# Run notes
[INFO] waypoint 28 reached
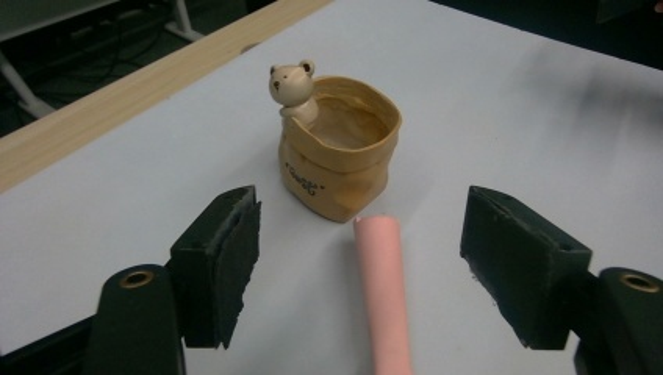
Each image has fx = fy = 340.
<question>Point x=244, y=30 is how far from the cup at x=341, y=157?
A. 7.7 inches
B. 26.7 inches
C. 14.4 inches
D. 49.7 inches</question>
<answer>C</answer>
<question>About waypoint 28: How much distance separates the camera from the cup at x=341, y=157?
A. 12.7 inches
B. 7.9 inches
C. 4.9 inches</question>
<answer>B</answer>
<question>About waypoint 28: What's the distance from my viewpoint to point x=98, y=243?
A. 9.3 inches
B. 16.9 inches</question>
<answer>A</answer>
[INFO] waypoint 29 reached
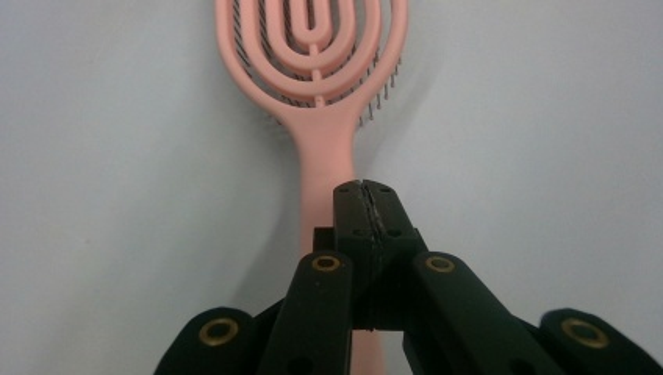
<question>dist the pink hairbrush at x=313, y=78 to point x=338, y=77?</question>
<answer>0.3 inches.</answer>
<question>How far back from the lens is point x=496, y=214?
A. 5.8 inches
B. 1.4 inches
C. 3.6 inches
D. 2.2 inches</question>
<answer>A</answer>
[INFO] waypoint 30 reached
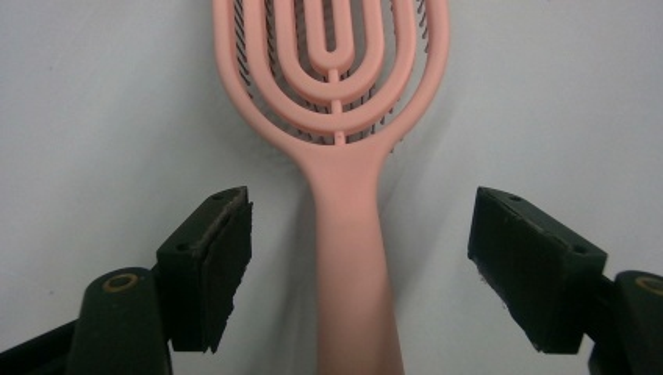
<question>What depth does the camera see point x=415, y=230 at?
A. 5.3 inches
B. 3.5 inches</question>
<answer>A</answer>
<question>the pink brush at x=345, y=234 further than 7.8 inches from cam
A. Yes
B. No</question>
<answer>B</answer>
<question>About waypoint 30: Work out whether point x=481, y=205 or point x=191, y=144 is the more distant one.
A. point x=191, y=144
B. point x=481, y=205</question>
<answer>A</answer>
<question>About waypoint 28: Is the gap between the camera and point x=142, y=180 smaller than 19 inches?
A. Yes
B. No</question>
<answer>A</answer>
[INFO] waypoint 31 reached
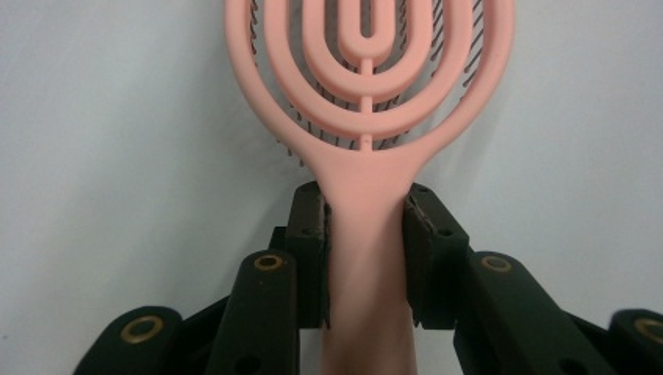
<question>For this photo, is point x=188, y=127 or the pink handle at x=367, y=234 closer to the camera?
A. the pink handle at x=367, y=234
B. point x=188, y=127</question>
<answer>A</answer>
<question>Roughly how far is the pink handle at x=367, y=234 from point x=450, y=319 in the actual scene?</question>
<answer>1.0 inches.</answer>
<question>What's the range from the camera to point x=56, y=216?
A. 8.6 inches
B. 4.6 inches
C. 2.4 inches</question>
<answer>B</answer>
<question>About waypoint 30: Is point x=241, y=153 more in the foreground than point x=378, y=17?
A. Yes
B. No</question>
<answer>B</answer>
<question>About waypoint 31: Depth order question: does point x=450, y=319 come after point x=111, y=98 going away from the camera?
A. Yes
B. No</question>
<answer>B</answer>
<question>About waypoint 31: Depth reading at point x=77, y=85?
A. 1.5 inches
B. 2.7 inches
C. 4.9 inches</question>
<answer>C</answer>
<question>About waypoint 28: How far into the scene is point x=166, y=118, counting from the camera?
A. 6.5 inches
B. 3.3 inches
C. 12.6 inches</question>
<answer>C</answer>
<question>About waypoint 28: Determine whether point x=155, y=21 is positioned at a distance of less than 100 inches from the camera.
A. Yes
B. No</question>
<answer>A</answer>
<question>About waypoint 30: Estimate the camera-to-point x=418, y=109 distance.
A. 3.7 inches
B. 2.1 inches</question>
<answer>A</answer>
